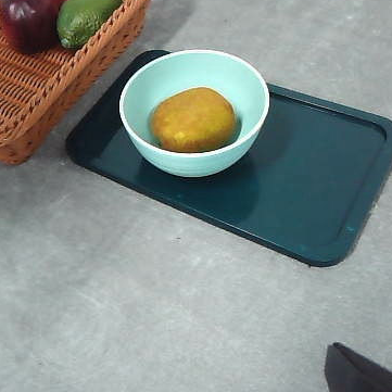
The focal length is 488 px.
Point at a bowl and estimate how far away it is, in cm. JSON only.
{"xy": [144, 91], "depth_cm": 43.0}
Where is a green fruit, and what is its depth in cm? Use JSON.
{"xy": [87, 14], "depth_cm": 47.2}
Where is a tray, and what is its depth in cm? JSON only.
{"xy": [312, 190], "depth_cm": 40.3}
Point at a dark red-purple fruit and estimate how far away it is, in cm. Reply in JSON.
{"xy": [28, 14], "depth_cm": 47.6}
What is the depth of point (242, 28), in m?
0.524
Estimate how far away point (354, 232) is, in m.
0.373
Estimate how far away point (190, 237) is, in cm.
39.6
